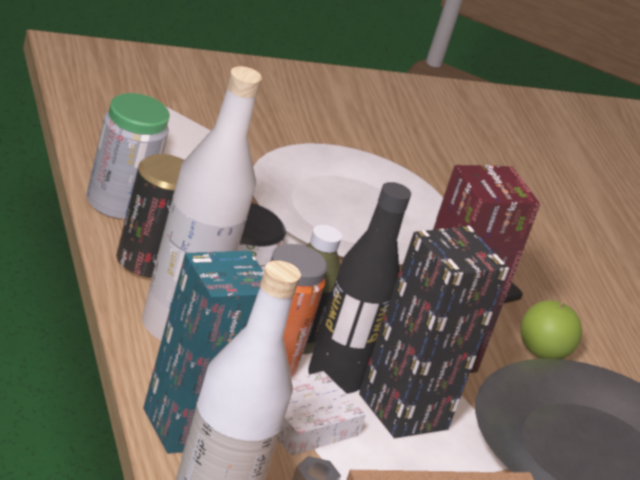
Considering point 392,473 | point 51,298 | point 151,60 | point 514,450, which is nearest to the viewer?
point 392,473

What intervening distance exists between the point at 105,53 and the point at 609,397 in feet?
2.604

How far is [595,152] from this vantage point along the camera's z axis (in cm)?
271.5

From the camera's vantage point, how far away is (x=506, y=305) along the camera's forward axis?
2347mm

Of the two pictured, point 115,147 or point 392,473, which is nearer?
point 392,473

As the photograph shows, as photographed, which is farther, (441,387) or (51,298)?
(51,298)

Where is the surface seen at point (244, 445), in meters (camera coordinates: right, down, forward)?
(-0.064, 0.175, 1.776)

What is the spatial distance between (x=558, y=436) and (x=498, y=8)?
1.582 metres

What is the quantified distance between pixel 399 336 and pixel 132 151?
1.251ft

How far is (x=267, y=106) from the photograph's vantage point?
2589mm

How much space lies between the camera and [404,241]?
239.2cm

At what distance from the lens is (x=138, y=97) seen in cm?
226.3

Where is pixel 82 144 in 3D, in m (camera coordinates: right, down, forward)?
(-0.274, -0.110, 2.399)

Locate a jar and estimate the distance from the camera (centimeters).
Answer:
[125,149], 223.3 centimeters

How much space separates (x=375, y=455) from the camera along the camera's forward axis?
6.734ft

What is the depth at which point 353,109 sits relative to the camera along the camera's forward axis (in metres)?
2.641

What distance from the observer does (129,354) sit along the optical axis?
2.087 m

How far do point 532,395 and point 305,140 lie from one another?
511 mm

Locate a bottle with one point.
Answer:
[207,196]
